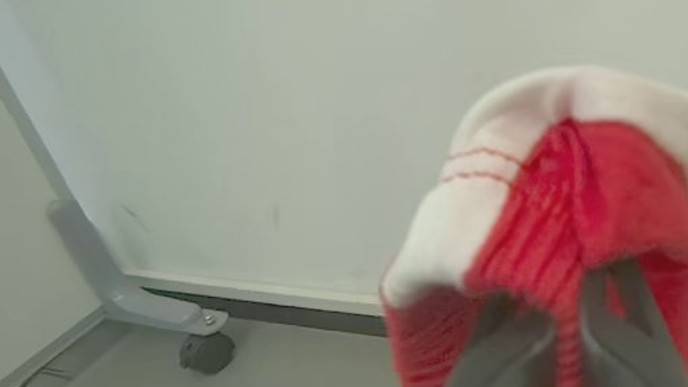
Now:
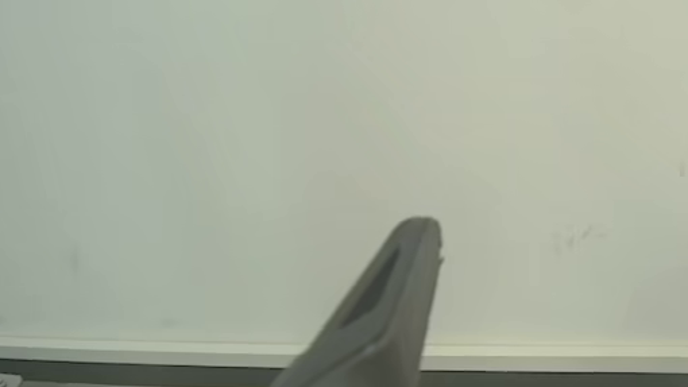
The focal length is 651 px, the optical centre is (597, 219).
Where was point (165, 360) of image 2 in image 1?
[346, 310]
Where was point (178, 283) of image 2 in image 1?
[364, 243]
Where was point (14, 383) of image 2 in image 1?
[222, 319]
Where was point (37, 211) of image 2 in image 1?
[250, 171]
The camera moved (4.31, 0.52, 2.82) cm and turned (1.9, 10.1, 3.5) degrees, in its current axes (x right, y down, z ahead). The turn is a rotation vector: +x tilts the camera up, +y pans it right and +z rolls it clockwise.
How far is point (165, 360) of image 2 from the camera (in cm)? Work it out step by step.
Match in image 1: (346, 310)
Lens distortion: too large to triangulate
Depth by eye ≈ 75.5 cm
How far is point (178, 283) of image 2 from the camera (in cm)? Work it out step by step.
Match in image 1: (364, 243)
Lens distortion: too large to triangulate
Depth by eye ≈ 70.4 cm
